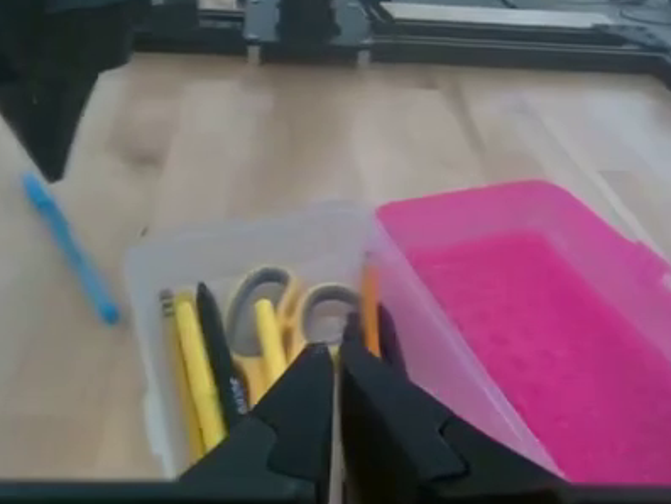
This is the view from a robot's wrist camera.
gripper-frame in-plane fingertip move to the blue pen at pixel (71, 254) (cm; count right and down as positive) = [-13.4, 4.0]
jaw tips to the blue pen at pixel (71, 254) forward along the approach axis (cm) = 20.6
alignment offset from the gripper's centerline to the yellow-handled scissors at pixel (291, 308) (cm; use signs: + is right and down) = [-0.8, 5.6]
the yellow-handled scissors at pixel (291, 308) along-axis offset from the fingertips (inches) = 6.5
